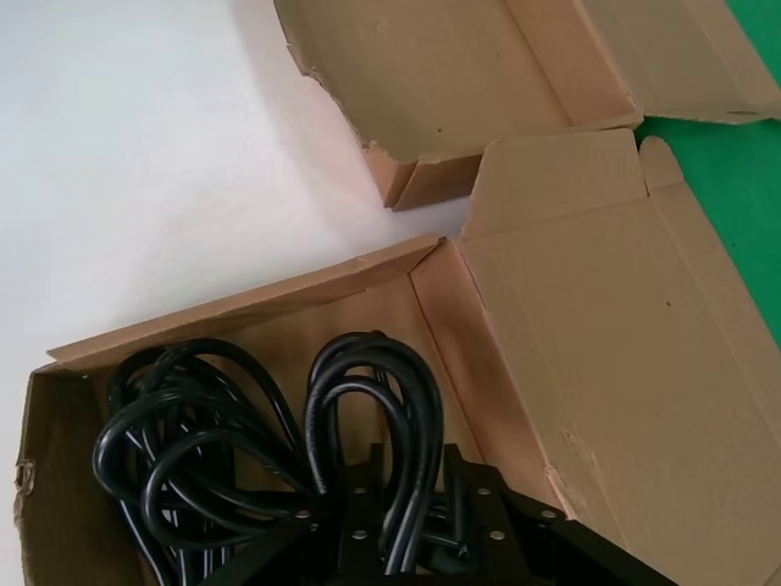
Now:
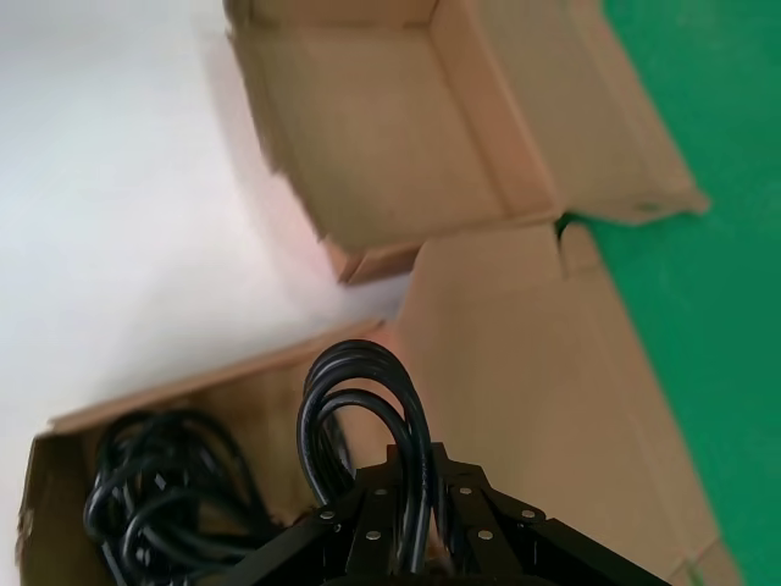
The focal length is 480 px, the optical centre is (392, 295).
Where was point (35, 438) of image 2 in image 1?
[34, 374]
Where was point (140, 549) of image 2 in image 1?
[166, 509]
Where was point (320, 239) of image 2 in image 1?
[362, 148]
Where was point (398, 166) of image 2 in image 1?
[444, 77]
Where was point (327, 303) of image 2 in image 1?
[371, 226]
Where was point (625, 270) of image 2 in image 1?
[711, 191]
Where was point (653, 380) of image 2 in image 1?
[753, 314]
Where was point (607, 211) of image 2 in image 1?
[696, 114]
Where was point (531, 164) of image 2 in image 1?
[601, 64]
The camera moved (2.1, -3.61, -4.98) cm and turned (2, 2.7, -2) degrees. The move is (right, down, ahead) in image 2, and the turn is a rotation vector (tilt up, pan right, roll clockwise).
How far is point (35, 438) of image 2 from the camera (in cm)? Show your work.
Same point in image 1: (34, 374)
Lens distortion: small
With the camera's turn undone = (34, 374) rotated by (-2, -2.7, 2) degrees = (-8, 381)
Shift in y = 381 − 438 = -57 px
Pixels from centre = 381 − 295 = 86 px
Depth = (focal length × move down − pixels from centre × move ahead) / shift = (480 × (-3.61) − 86 × (-4.98)) / (-57) = (-1732.8 − (-428.28)) / (-57) = -1304.52 / (-57) = 22.9 cm
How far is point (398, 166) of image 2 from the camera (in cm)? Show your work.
Same point in image 1: (444, 77)
Lens distortion: small
With the camera's turn undone = (444, 77) rotated by (-2, -2.7, 2) degrees = (428, 99)
Shift in y = 99 − 166 = -67 px
Pixels from centre = 99 − 295 = -196 px
Depth = (focal length × move down − pixels from centre × move ahead) / shift = (480 × (-3.61) − (-196) × (-4.98)) / (-67) = (-1732.8 − 976.08) / (-67) = -2708.88 / (-67) = 40.4 cm
